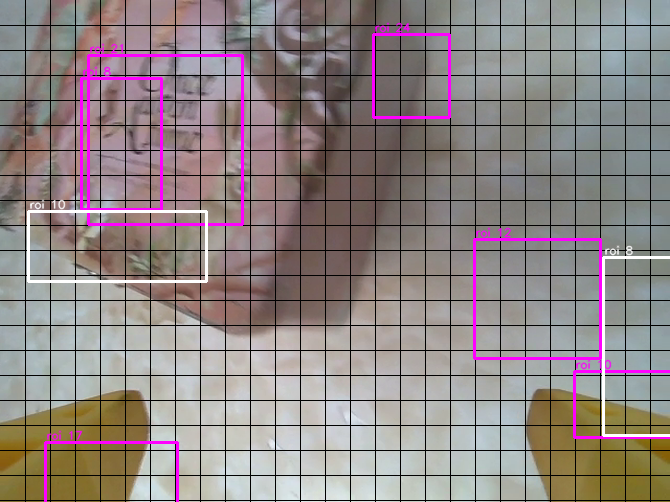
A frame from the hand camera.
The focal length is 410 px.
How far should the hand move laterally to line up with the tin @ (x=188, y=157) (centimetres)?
Left 7 centimeters.
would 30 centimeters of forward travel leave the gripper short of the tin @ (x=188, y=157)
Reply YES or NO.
NO.
